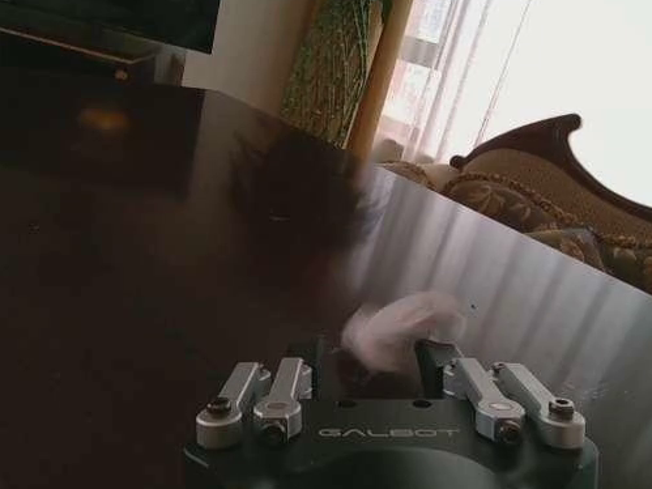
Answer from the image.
The z-distance from the camera to the spot at pixel x=183, y=5 is 2.14 m.
Seen from the camera, the spot at pixel x=609, y=35 lies at a depth of 1.93 m.
The spot at pixel x=613, y=100 is at a depth of 1.96 m.
In this image, the depth of the spot at pixel x=221, y=120 is roughly 0.63 m.
